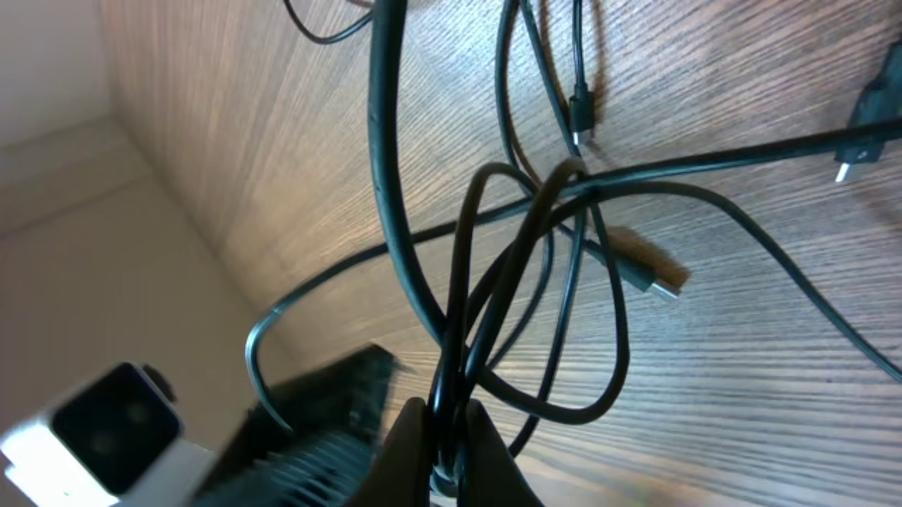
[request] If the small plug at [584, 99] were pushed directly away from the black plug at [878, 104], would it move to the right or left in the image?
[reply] Left.
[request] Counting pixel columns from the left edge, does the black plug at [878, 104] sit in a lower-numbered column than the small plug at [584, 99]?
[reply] No.
